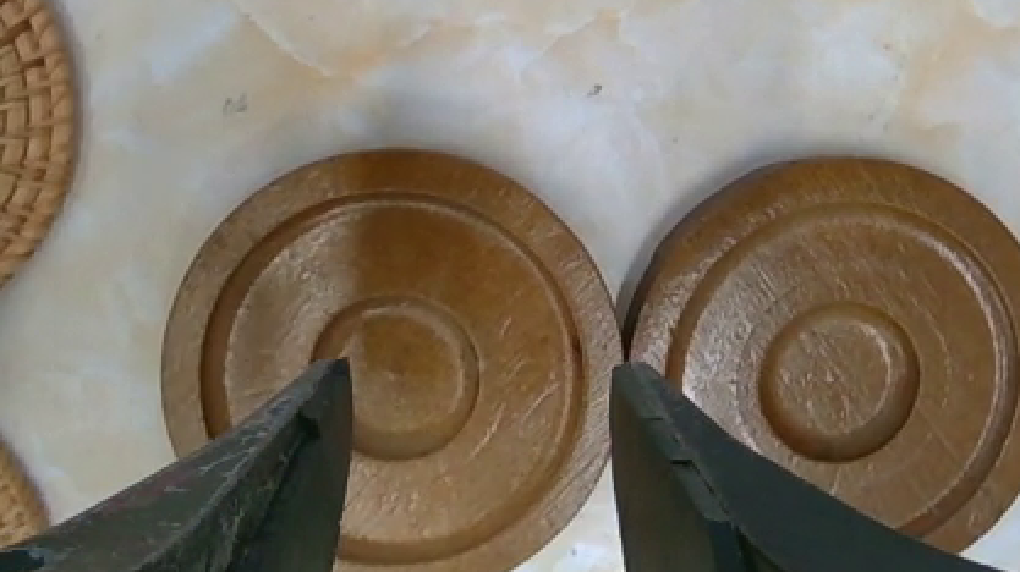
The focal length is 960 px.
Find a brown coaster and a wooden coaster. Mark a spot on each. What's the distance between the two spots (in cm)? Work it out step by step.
Brown coaster: at (419, 267), depth ≈ 22.9 cm
Wooden coaster: at (842, 309), depth ≈ 23.7 cm
Gap across the image ≈ 10.4 cm
Depth gap = 23.7 − 22.9 = 0.8 cm
Distance = √(gap across the image² + depth gap²) = √(10.4² + 0.8²) = 10.4 cm
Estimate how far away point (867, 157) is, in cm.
23.2
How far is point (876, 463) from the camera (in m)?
0.239
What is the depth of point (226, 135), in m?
0.230
